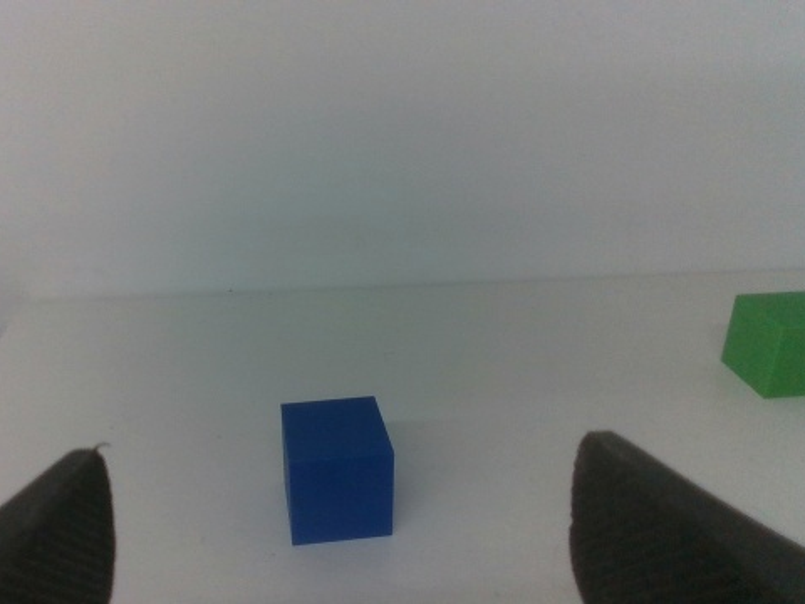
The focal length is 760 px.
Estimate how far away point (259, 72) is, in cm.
56.6
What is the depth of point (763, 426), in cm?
45.1
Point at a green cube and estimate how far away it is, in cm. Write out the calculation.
Position in the image: (789, 344)
Endpoints: (787, 292), (787, 395)
Apparent size = 395 - 292 = 103 px
Actual size: about 6.6 cm
Distance from the camera = focal length * actual size / apparent size = 760 * 6.6 / 103 = 48.7 cm
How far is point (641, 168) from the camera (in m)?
0.61
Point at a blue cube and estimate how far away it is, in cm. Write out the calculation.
Position in the image: (337, 443)
Endpoints: (333, 401), (345, 538)
Apparent size = sqrt((345 - 333)^2 + (538 - 401)^2) = 138 px
Actual size: about 6.7 cm
Distance from the camera = focal length * actual size / apparent size = 760 * 6.7 / 138 = 36.9 cm
